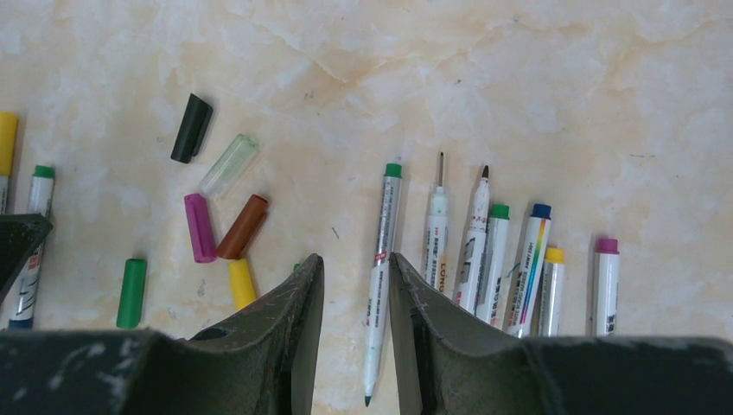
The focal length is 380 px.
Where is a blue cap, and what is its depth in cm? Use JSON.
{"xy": [540, 211], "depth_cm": 19.5}
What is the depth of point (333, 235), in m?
0.218
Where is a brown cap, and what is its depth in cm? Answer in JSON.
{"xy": [232, 248], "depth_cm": 21.6}
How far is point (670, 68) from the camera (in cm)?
19.5
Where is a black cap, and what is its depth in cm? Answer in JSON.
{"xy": [197, 116], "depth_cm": 22.3}
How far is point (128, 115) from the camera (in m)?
0.240
